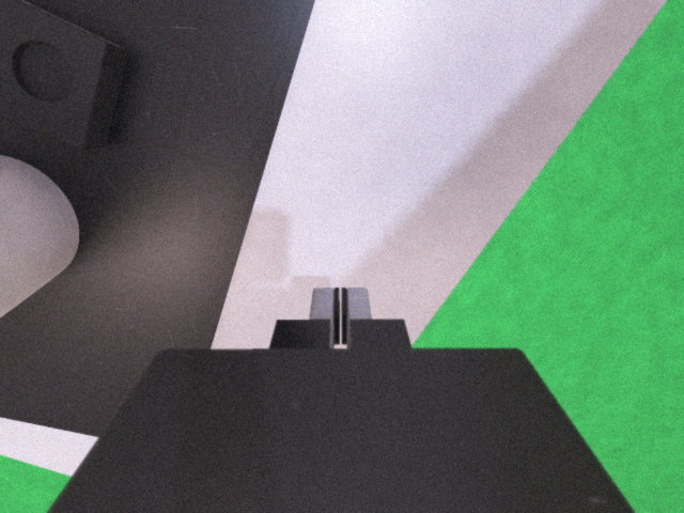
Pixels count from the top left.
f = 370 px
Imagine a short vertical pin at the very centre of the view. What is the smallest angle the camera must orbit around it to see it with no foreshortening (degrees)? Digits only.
69

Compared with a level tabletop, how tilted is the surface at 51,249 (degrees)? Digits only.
86

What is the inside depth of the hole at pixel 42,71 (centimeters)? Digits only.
0.5

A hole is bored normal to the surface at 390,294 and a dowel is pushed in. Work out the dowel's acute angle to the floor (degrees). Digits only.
90

